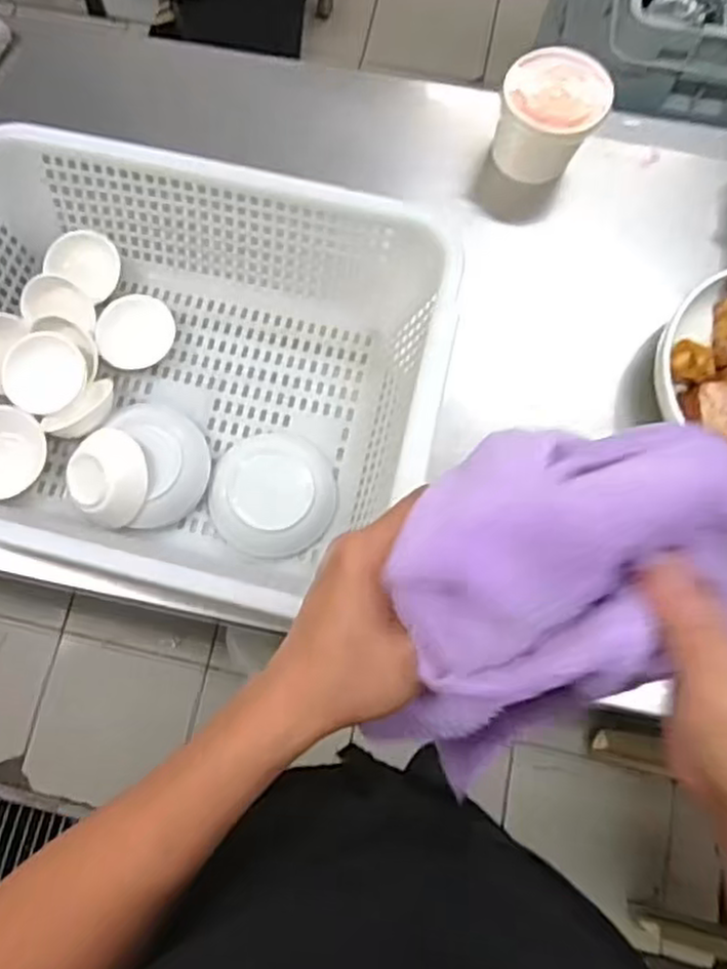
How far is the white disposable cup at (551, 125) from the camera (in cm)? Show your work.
Edges: (547, 47), (546, 186)
Physical size ≈ 13.4 cm
Size in the image = √((547 - 546)² + (186 - 47)²) = 139 px
Focal length ≈ 730 px
Distance from the camera = focal length · physical size / size in the image = 730 · 13.4 / 139 = 70.4 cm
